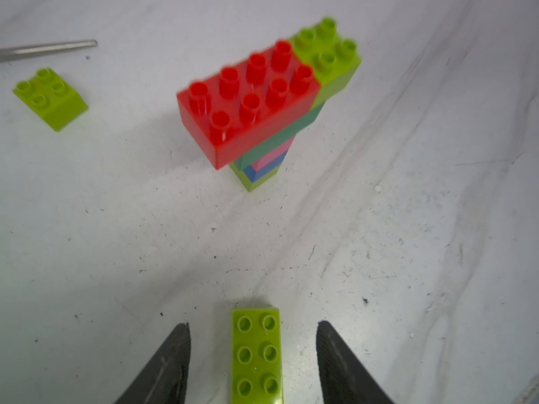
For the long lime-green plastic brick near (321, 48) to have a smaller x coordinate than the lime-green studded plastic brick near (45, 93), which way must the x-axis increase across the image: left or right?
left
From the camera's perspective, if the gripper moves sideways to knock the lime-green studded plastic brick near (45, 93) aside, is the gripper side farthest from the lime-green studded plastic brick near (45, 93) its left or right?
right
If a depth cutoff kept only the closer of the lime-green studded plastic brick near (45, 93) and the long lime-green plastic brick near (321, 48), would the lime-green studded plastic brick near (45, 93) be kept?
no
